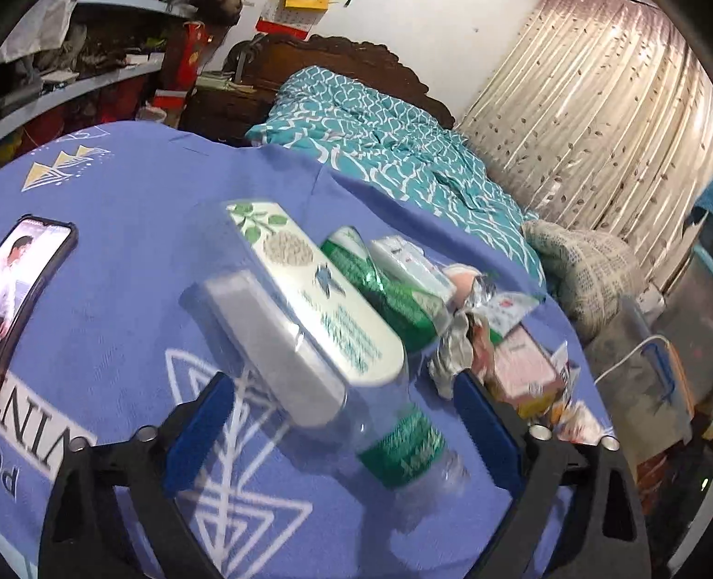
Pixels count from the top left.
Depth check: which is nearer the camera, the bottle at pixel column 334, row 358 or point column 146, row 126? bottle at pixel column 334, row 358
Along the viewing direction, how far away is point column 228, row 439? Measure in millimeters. 117
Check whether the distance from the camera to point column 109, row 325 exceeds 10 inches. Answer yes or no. No.
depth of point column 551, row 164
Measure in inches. 50.5
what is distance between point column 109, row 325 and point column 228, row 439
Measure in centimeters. 9.6
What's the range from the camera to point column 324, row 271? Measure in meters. 0.141
